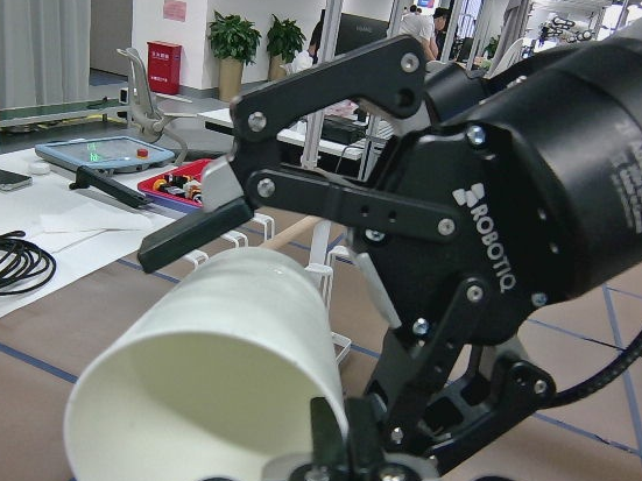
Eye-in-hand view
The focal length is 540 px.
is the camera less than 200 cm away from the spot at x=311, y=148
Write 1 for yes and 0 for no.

1

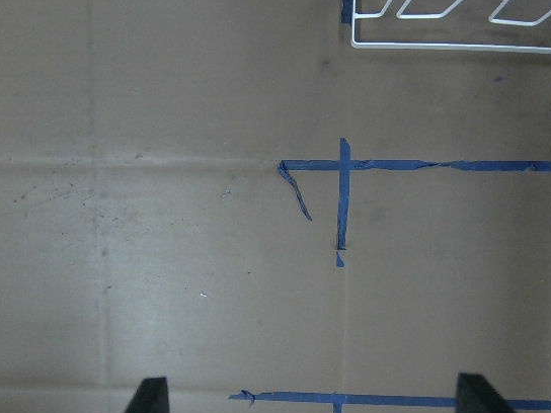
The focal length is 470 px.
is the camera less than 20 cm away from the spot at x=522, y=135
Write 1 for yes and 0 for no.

0

